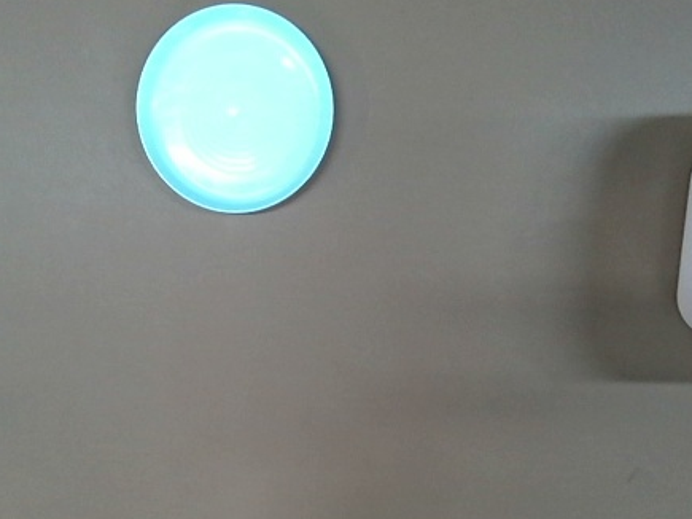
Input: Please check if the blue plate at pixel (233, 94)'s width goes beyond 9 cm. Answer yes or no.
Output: yes
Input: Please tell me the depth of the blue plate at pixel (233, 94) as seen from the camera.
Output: The distance between the lens and the blue plate at pixel (233, 94) is 580 mm.
